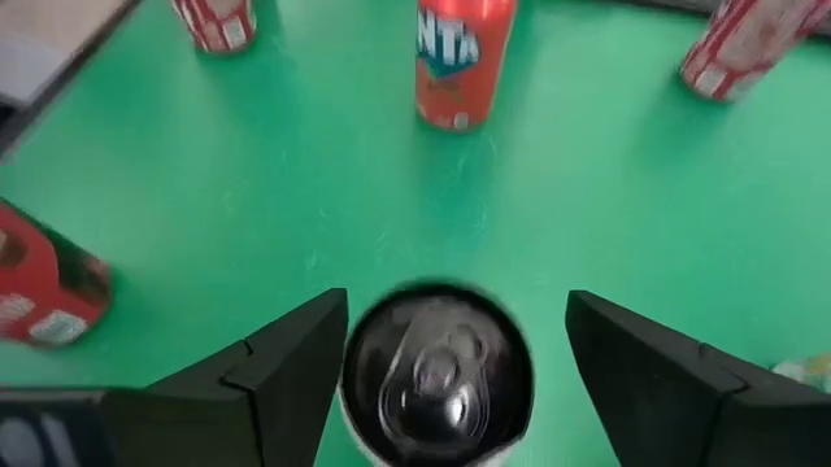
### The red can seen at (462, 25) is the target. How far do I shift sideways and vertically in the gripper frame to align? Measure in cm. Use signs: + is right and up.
1.4, 8.8

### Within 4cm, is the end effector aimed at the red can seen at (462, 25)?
no

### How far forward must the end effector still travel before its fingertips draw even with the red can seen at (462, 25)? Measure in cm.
19.7

